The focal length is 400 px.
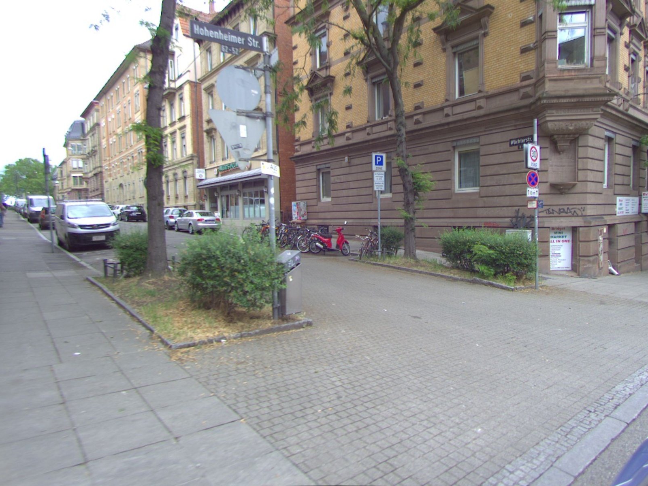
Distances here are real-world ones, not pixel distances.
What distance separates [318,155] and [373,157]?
31.9 ft

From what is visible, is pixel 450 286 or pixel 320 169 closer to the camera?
pixel 450 286

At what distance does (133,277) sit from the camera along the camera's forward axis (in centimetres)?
843

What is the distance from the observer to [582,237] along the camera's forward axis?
13.0 metres

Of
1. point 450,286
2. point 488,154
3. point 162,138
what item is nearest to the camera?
point 162,138

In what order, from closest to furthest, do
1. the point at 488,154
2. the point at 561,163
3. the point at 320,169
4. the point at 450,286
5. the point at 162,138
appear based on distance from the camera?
the point at 162,138
the point at 450,286
the point at 561,163
the point at 488,154
the point at 320,169

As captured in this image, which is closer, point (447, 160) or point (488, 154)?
point (488, 154)

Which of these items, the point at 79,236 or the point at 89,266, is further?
the point at 79,236

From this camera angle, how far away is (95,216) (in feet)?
54.8

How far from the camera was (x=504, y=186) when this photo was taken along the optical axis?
46.4 ft

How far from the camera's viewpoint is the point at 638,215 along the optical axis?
632 inches

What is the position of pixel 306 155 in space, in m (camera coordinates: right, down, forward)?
(-1.00, -4.83, 22.96)

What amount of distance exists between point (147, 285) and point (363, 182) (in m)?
13.7

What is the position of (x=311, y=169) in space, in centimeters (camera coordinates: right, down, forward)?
(-73, -408, 2305)

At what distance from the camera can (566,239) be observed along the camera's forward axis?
1341 cm

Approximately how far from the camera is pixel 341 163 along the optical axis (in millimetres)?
20948

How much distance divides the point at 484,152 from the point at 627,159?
5946 millimetres

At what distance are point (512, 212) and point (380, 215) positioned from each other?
638 cm

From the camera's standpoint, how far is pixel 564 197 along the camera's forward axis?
42.9ft

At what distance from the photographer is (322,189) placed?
22826mm

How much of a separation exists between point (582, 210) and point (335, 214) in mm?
11701

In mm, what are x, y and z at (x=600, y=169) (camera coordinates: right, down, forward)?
(9441, -2418, 13370)

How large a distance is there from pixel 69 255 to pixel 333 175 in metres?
12.4
